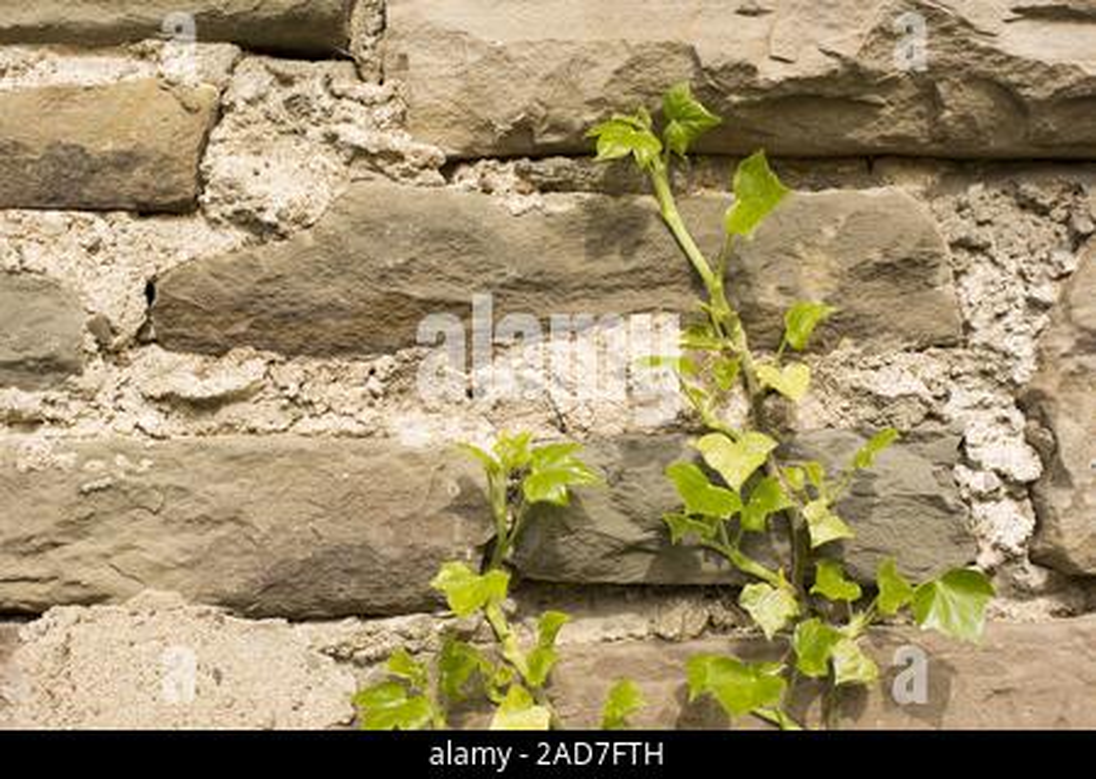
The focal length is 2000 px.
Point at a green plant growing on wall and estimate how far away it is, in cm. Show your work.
Location: (761, 461)
Edge pixels: (663, 101), (834, 719)
Span in pixels = sqrt((834 - 663)^2 + (719 - 101)^2) = 641 px
Physical span: about 30.4 cm
Distance = focal length * physical span / span in pixels = 2000 * 30.4 / 641 = 94.9 cm
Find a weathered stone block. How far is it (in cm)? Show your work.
Location: (556, 271)
Edge pixels: (161, 286), (943, 256)
Span in pixels = sqrt((943 - 161)^2 + (286 - 256)^2) = 783 px
Physical span: about 37.6 cm
Distance = focal length * physical span / span in pixels = 2000 * 37.6 / 783 = 96.0 cm
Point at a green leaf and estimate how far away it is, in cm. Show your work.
Location: (736, 682)
Edge pixels: (688, 673), (783, 692)
Span in pixels = sqrt((783 - 688)^2 + (692 - 673)^2) = 97 px
Physical span: about 4.5 cm
Distance = focal length * physical span / span in pixels = 2000 * 4.5 / 97 = 92.8 cm
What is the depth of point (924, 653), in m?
0.952
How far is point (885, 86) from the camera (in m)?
0.971
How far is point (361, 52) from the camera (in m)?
0.992
